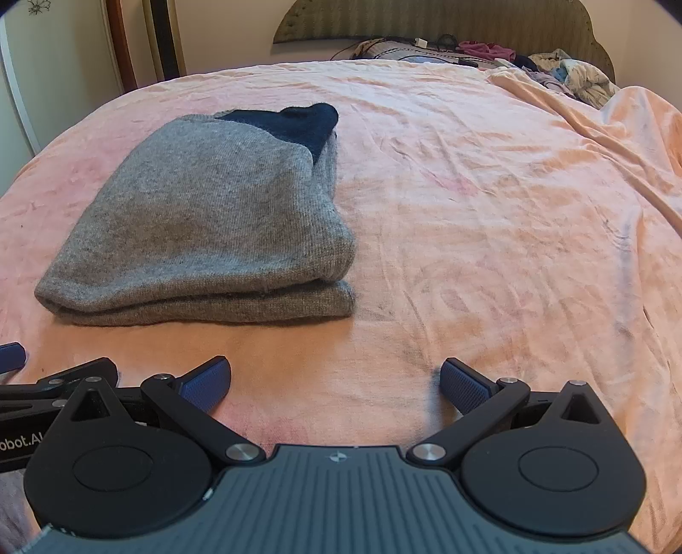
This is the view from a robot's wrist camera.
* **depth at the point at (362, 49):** 1.040 m
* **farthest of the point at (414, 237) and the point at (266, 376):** The point at (414, 237)
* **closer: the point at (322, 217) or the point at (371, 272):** The point at (322, 217)
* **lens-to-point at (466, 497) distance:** 0.043 m
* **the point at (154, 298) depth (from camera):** 0.153 m
